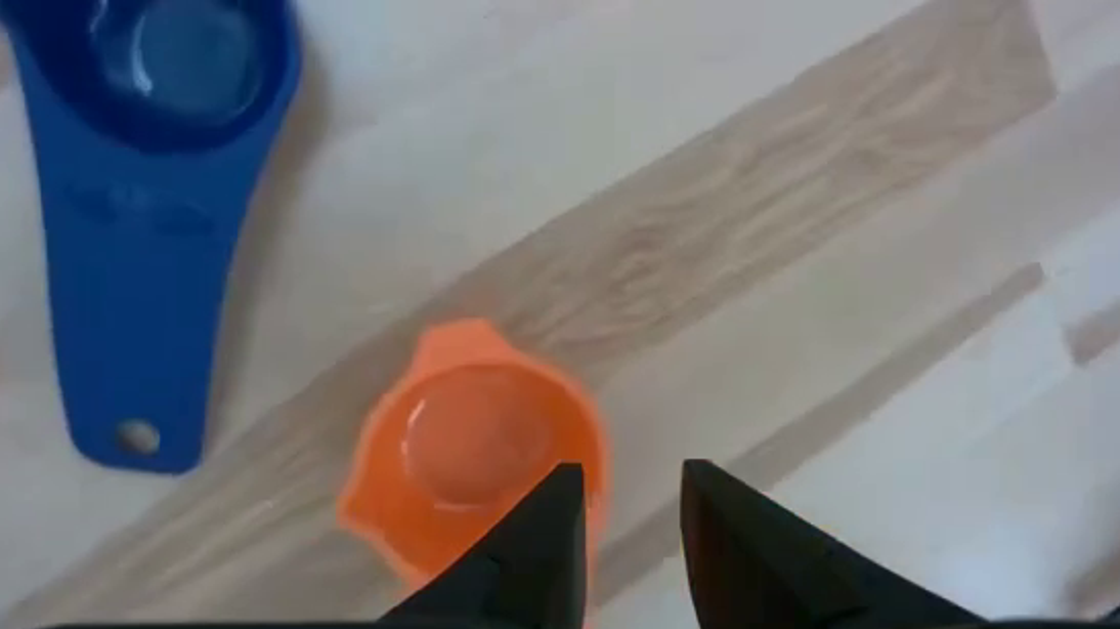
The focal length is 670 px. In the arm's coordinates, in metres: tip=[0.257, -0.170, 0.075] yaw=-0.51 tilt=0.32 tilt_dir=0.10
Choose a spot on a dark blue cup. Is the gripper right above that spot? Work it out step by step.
Dark blue cup: at (152, 185)
Spot straight below the gripper: (550, 414)
Offset right in the image ≈ -0.087 m
Offset up in the image ≈ 0.055 m
Image right, in the arm's axes = (cos(yaw), sin(yaw)) = (cos(-0.51), sin(-0.51)) = (0.873, -0.488)
Image up, in the arm's axes = (-sin(yaw), cos(yaw)) = (0.488, 0.873)
Move = offset right * image right + offset up * image up = -0.087 * (0.873, -0.488) + 0.055 * (0.488, 0.873) = (-0.049, 0.090) m
New position = tip + move = (0.257, -0.170) + (-0.049, 0.090) = (0.208, -0.080) m
Length of the move = sqrt((-0.049)^2 + 0.090^2) = 0.102 m
Lined up (within 0.02 m)? 0.102 >= 0.02, so no
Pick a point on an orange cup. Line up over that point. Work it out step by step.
Orange cup: at (467, 455)
Spot straight below the gripper: (550, 414)
Offset right in the image ≈ -0.020 m
Offset up in the image ≈ -0.013 m
Image right, in the arm's axes = (cos(yaw), sin(yaw)) = (cos(-0.51), sin(-0.51)) = (0.873, -0.488)
Image up, in the arm's axes = (-sin(yaw), cos(yaw)) = (0.488, 0.873)
Move = offset right * image right + offset up * image up = -0.020 * (0.873, -0.488) + (-0.013) * (0.488, 0.873) = (-0.024, -0.002) m
New position = tip + move = (0.257, -0.170) + (-0.024, -0.002) = (0.233, -0.172) m
Length of the move = sqrt((-0.024)^2 + (-0.002)^2) = 0.024 m
Lined up already (within 0.02 m)? 0.024 >= 0.02, so no
